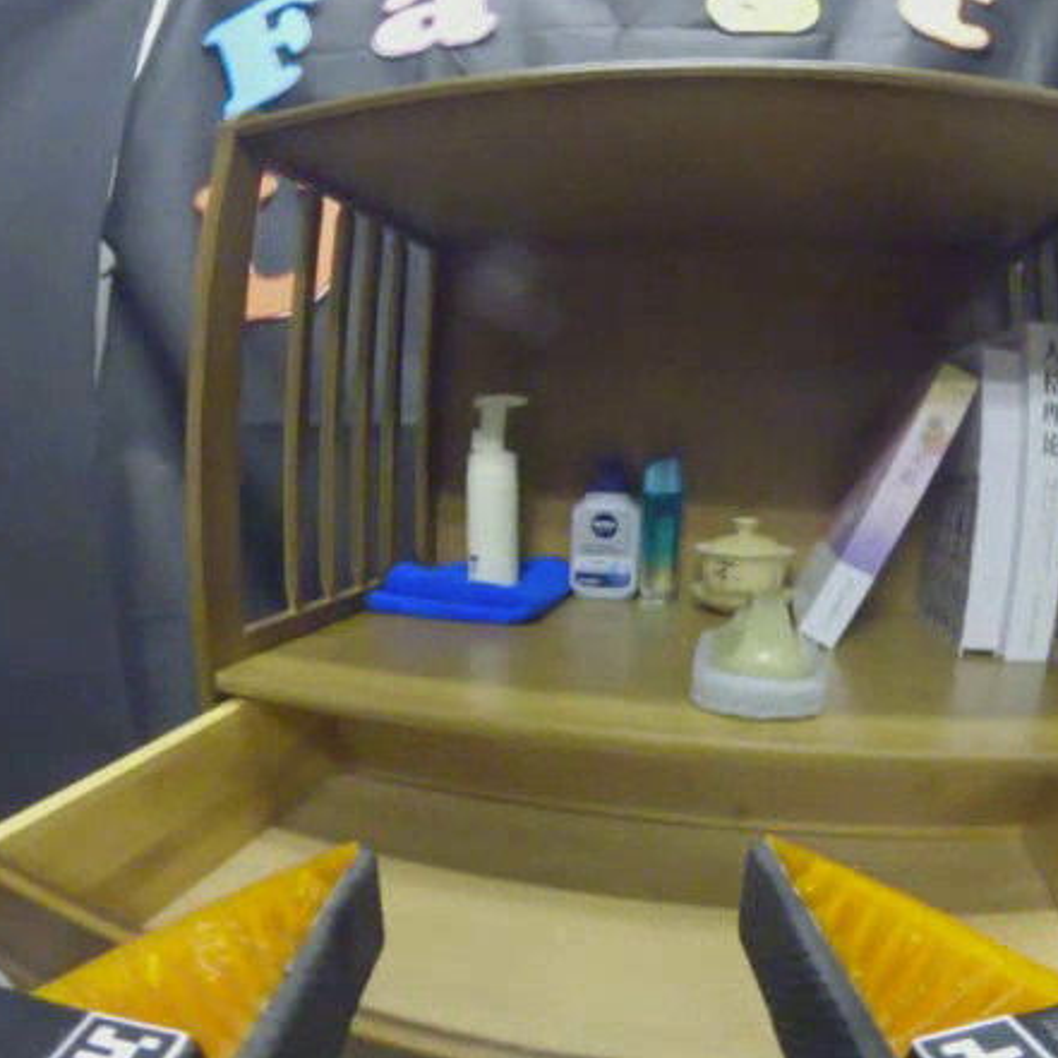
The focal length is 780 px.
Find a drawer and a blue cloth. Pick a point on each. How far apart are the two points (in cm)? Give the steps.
Drawer: pixel (562, 1025), depth ≈ 28.7 cm
Blue cloth: pixel (435, 593), depth ≈ 60.3 cm
Difference in the image plane ≈ 23.2 cm
Depth difference = 60.3 - 28.7 = 31.6 cm
Straight-line distance = sqrt(difference in the image plane^2 + depth difference^2) = sqrt(23.2^2 + 31.6^2) = 39.2 cm
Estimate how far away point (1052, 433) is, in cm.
45.1
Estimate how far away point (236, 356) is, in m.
0.419
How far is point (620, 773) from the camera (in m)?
0.485
